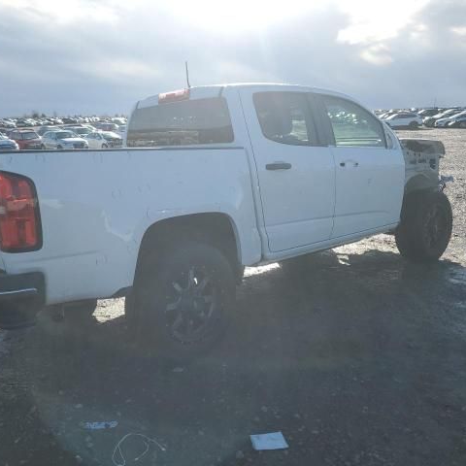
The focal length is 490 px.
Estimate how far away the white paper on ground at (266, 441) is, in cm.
281.1
